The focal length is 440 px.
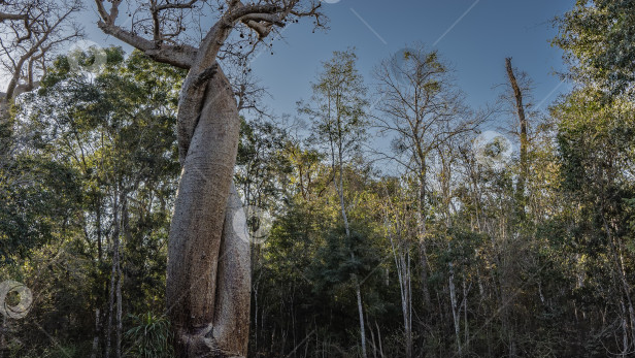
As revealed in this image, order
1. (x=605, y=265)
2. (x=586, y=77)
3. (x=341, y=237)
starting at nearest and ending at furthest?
1. (x=605, y=265)
2. (x=586, y=77)
3. (x=341, y=237)

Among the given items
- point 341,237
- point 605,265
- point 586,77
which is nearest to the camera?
point 605,265

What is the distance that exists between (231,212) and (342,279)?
358 cm

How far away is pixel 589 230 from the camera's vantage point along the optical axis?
675 cm

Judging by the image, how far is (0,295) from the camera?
5441 mm

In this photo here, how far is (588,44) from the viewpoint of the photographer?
8.02m

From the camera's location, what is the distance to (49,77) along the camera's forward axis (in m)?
10.8

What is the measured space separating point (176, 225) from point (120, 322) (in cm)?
392

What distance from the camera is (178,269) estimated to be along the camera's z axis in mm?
6853

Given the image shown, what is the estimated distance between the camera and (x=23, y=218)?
5.34 metres

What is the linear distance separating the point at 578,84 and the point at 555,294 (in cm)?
414

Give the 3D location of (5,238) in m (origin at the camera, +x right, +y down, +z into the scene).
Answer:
(-3.60, 0.69, 5.11)

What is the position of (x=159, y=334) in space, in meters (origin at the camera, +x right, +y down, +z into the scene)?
(-2.21, 2.16, 6.26)

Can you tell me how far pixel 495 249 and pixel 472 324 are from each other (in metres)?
1.76

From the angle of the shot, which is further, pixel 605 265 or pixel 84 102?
pixel 84 102

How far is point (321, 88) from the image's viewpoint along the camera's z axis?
1178 cm

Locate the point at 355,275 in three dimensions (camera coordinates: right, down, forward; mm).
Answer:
(820, 2119, 9867)

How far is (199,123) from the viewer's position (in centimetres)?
803

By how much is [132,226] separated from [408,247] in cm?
675

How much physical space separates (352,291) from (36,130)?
7.77 metres

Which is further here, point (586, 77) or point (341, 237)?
point (341, 237)

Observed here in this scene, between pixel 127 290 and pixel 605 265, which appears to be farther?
pixel 127 290

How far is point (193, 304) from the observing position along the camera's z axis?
263 inches
